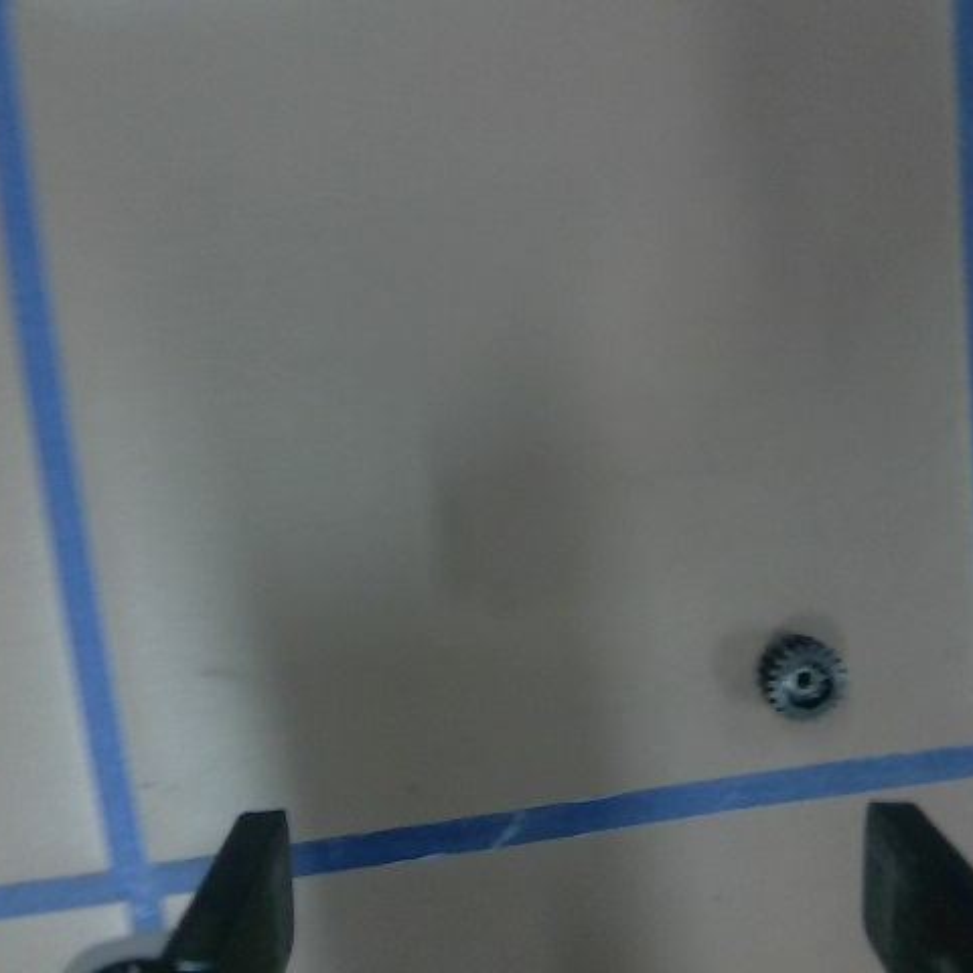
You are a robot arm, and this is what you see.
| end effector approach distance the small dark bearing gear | 9.5 cm |
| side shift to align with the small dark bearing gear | 6.9 cm right |
